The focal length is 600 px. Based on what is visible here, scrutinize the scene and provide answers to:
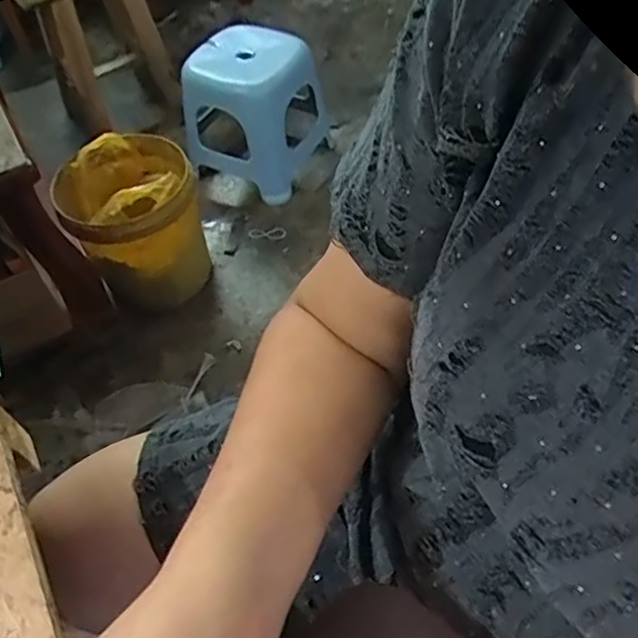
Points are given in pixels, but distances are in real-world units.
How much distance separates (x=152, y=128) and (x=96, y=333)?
914 millimetres

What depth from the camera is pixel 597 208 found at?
20.9 cm

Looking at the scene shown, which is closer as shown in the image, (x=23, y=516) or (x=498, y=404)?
(x=498, y=404)

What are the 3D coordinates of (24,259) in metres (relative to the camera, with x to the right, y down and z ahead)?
(-0.520, -0.106, 1.068)

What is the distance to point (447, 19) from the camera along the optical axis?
0.240 metres

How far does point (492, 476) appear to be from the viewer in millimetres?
249

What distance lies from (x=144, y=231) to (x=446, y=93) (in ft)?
3.285

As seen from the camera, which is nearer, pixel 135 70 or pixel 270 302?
pixel 270 302

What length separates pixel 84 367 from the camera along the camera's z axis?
4.105 ft

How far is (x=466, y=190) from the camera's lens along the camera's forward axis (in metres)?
0.253

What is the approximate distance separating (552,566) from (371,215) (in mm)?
177

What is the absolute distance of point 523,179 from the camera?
22.1 cm

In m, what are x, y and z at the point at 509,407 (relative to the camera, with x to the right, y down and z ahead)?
(0.075, 0.035, 0.239)

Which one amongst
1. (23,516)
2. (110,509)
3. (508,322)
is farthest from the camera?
(110,509)

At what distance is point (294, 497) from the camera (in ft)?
0.899

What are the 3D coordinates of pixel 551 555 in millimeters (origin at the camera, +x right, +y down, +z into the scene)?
(92, 93, 239)

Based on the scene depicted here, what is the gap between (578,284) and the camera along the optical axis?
0.219 m

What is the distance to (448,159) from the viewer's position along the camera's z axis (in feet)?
0.817

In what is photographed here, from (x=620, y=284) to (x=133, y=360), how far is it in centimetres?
122.4

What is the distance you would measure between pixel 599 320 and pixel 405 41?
0.501 ft

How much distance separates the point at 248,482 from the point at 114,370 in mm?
1100

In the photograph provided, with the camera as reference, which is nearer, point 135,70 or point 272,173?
point 272,173

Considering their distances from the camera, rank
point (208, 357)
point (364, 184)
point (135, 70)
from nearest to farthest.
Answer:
point (364, 184) → point (208, 357) → point (135, 70)
